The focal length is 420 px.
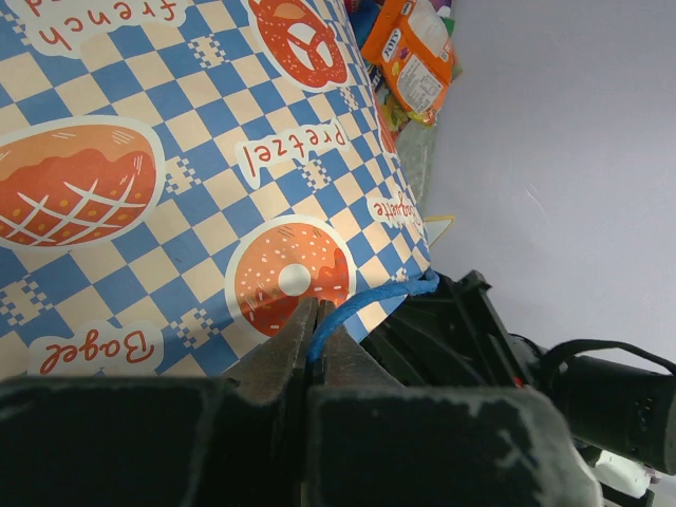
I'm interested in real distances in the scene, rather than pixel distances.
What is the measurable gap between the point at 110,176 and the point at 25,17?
58 millimetres

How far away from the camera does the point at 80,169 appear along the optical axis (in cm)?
13.0

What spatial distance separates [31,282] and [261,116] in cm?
9.6

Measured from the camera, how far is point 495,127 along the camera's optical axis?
0.814 m

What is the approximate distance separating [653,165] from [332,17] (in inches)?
28.09

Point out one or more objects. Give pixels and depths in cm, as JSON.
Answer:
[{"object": "orange packet", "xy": [414, 53], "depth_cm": 50.9}]

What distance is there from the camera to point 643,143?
2.220ft

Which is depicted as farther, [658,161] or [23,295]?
[658,161]

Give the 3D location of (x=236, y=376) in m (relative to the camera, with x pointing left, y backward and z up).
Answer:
(0.020, -0.081, -0.024)

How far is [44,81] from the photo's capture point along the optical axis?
12.9cm

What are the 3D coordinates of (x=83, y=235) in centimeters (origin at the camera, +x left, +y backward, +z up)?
(8.0, -12.9, 0.7)

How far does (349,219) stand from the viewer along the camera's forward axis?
0.176 meters

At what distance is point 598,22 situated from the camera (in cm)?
68.6

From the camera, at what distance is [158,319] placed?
134 millimetres

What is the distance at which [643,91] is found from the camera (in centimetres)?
66.6

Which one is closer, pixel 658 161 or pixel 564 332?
pixel 658 161

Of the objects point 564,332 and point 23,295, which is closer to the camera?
point 23,295

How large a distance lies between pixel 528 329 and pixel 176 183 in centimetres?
85.4
